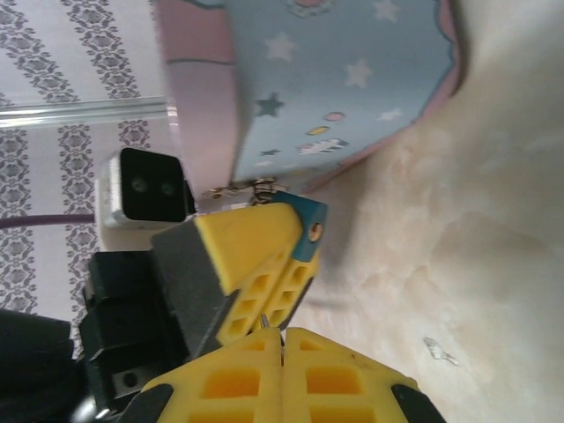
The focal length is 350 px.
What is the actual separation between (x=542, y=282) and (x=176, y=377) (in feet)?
0.277

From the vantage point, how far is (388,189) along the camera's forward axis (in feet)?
0.460

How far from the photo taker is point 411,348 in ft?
0.459

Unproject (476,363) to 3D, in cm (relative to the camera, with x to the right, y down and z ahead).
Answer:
(6.0, 4.6, 10.6)

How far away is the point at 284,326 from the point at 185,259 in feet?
0.209

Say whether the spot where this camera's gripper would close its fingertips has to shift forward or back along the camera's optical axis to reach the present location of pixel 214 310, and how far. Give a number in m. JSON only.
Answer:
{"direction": "forward", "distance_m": 0.036}

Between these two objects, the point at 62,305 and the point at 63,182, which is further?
the point at 63,182

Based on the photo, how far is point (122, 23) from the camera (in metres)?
0.617

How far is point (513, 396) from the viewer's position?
9.4 centimetres

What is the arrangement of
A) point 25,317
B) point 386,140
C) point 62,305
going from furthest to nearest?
point 62,305
point 25,317
point 386,140

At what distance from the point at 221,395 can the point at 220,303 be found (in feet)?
0.185

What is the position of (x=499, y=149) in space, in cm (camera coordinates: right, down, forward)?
(5.5, -1.7, 8.7)

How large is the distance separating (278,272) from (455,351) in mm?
68

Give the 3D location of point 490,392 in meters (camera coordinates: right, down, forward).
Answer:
(0.062, 0.053, 0.102)

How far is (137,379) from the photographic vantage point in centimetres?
14.4

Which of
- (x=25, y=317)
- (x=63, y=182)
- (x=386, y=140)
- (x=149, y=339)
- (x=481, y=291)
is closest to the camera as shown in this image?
(x=481, y=291)

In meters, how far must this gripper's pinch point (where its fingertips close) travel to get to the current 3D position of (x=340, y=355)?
0.023

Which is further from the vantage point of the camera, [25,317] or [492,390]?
[25,317]

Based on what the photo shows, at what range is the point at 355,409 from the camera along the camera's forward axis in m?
0.058

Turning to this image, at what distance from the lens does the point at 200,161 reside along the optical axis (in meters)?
0.108

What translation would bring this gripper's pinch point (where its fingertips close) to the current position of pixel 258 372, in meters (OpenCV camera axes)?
(-0.005, -0.004, -0.024)

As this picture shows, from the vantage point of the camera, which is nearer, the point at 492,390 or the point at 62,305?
the point at 492,390

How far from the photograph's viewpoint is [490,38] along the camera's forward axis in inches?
3.33

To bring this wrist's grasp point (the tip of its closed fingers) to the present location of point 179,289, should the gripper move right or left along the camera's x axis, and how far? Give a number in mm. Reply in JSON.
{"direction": "left", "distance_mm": 44}

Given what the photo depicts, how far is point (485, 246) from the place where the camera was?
0.096m

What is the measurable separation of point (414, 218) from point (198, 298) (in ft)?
0.287

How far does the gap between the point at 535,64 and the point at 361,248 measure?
110mm
